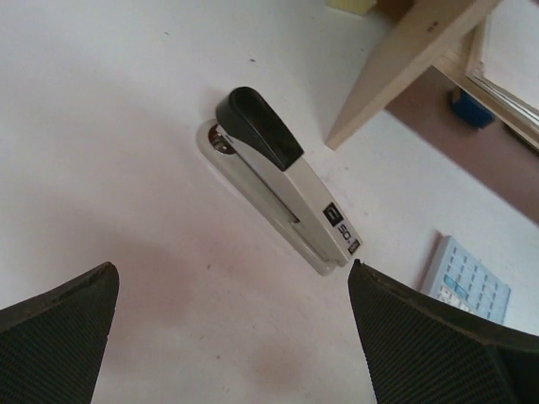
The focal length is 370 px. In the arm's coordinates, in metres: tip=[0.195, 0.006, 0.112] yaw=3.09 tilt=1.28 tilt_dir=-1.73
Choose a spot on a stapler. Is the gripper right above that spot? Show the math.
Stapler: pixel (248, 143)
Going straight down, the gripper lands at: (176, 310)
Offset right in the image ≈ 0.033 m
Offset up in the image ≈ 0.108 m
Image right, in the arm's axes = (cos(yaw), sin(yaw)) = (cos(3.09), sin(3.09)) = (-0.999, 0.052)
Image up, in the arm's axes = (-sin(yaw), cos(yaw)) = (-0.052, -0.999)
Move = offset right × image right + offset up × image up = 0.033 × (-0.999, 0.052) + 0.108 × (-0.052, -0.999) = (-0.039, -0.106) m
Target = tip + move = (0.195, 0.006) + (-0.039, -0.106) = (0.156, -0.100) m
Length of the move = √((-0.039)² + (-0.106)²) = 0.113 m
Lined up (within 0.02 m)? 0.113 ≥ 0.02, so no
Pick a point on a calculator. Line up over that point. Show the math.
Calculator: pixel (458, 280)
Going straight down, the gripper lands at: (176, 310)
Offset right in the image ≈ 0.239 m
Offset up in the image ≈ 0.036 m
Image right, in the arm's axes = (cos(yaw), sin(yaw)) = (cos(3.09), sin(3.09)) = (-0.999, 0.052)
Image up, in the arm's axes = (-sin(yaw), cos(yaw)) = (-0.052, -0.999)
Move = offset right × image right + offset up × image up = 0.239 × (-0.999, 0.052) + 0.036 × (-0.052, -0.999) = (-0.241, -0.024) m
Target = tip + move = (0.195, 0.006) + (-0.241, -0.024) = (-0.046, -0.018) m
Length of the move = √((-0.241)² + (-0.024)²) = 0.242 m
Lined up already (within 0.02 m)? 0.242 ≥ 0.02, so no
